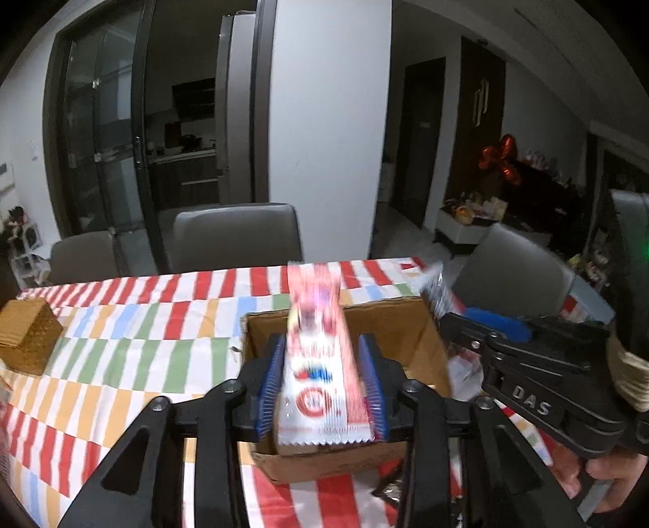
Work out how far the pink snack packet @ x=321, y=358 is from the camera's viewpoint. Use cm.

10.9 cm.

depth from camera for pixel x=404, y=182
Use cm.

304.2 cm.

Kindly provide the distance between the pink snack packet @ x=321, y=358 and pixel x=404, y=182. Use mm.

3393 mm.

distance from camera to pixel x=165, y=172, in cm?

260.5 cm.

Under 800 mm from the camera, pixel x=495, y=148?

No.

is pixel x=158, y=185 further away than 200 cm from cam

Yes.

